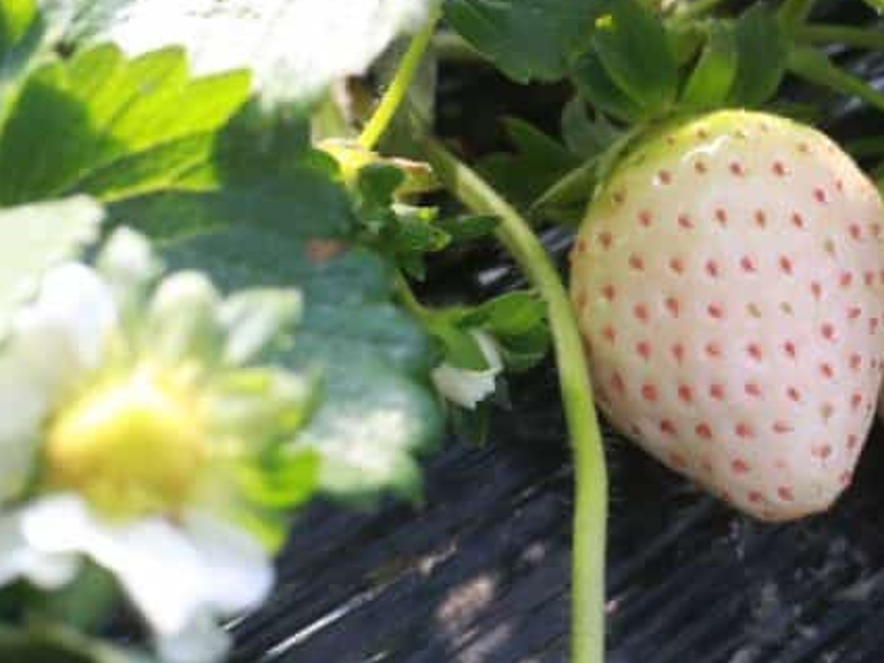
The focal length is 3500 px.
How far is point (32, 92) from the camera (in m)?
0.330
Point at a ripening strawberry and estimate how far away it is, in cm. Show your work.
Location: (739, 308)
Opposite edges: (710, 117), (776, 516)
Apparent size = sqrt((776 - 710)^2 + (516 - 117)^2) = 404 px
True size: about 4.4 cm
Distance = focal length * true size / apparent size = 3500 * 4.4 / 404 = 38.1 cm
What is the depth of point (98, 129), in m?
0.331
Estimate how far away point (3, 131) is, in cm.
33.0
